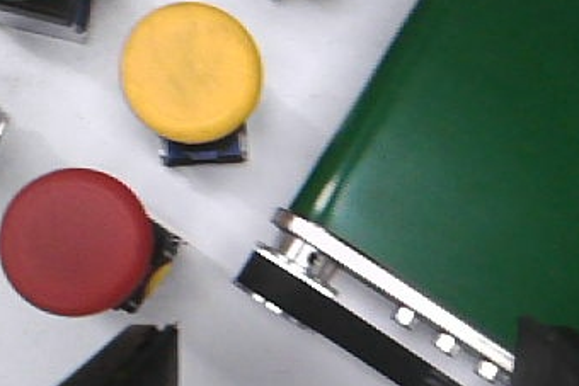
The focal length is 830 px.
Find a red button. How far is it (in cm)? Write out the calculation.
Position in the image: (74, 247)
Edges: (75, 169), (75, 315)
Size in pixels = 315 − 169 = 146 px
Physical size ≈ 3.8 cm
Distance = focal length × physical size ÷ size in pixels = 830 × 3.8 ÷ 146 = 21.6 cm
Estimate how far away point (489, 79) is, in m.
0.24
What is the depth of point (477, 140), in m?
0.24
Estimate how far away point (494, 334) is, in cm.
23.3
